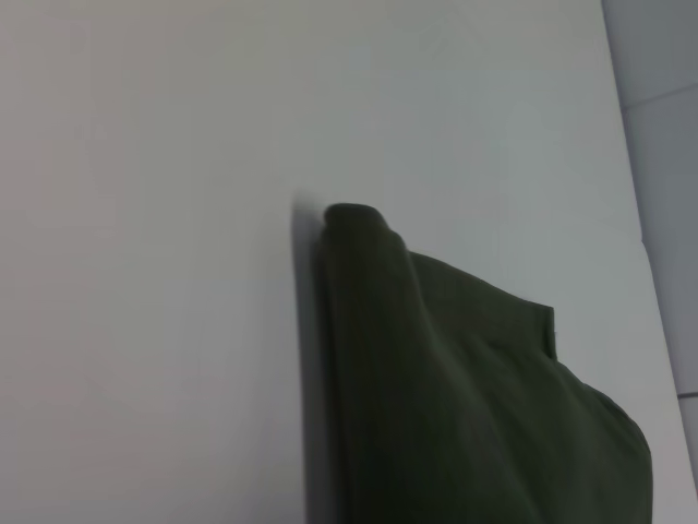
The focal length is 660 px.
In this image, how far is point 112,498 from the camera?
0.14 m

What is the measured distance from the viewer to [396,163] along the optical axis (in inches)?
11.66

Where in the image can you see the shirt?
(458,382)

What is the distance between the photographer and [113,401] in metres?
0.15

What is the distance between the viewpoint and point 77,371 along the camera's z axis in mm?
143

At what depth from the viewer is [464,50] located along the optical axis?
40.8 centimetres

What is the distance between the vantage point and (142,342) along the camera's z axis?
0.520ft

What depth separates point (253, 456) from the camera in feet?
0.59

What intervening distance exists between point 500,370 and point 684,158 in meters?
0.63

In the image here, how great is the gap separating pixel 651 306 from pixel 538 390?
46.7cm

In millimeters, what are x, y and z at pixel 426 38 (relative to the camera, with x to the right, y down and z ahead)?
(46, -123, 361)

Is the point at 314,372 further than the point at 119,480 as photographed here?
Yes

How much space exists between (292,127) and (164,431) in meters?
0.12

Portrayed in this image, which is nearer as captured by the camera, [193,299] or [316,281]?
[193,299]

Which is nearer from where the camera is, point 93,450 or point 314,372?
point 93,450

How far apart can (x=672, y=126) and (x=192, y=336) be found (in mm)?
837

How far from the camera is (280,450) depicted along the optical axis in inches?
7.46

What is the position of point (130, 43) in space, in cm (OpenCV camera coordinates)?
(-5.6, -5.9, 17.8)
